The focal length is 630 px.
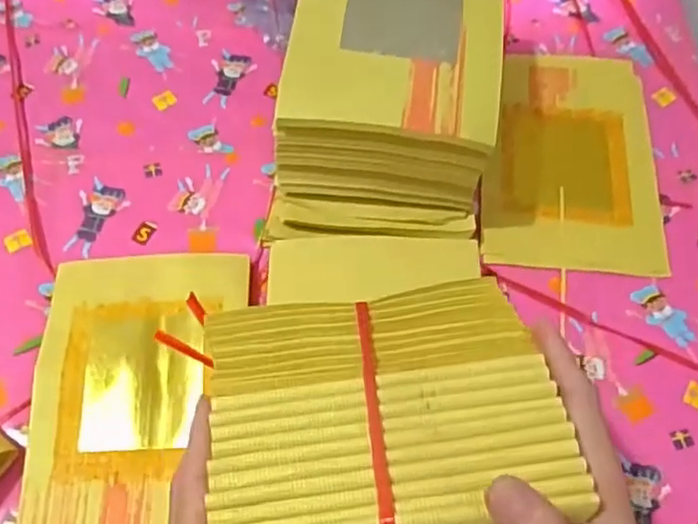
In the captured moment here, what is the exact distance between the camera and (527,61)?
2.209 feet

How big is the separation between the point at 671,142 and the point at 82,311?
56.5cm

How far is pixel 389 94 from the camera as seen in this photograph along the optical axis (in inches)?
18.85

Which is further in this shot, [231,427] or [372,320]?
[372,320]

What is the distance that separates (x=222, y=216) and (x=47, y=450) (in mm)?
243

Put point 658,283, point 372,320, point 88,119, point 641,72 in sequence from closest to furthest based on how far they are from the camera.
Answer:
point 372,320 → point 658,283 → point 88,119 → point 641,72

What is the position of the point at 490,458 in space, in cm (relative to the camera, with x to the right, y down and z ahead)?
(6.1, 8.5, 26.8)

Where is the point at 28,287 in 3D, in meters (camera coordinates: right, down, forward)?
(-0.268, 0.022, 0.525)

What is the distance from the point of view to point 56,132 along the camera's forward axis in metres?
0.613

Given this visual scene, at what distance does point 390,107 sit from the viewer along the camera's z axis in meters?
0.475

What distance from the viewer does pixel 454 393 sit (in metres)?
0.294

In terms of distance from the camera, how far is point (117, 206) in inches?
22.74

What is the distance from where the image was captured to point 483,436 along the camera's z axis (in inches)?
10.86

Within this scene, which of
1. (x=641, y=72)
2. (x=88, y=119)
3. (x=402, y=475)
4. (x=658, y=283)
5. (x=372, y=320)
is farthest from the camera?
(x=641, y=72)

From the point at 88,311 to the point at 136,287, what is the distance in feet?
0.140

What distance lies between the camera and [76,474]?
1.433 ft

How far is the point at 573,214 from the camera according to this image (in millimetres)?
589

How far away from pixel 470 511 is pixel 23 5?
2.313 ft

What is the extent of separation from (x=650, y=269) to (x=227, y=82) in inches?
17.33

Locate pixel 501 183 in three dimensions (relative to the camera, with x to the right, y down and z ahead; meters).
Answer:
(0.141, -0.071, 0.603)

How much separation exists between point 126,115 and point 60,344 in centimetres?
25.2

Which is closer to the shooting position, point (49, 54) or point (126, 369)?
point (126, 369)
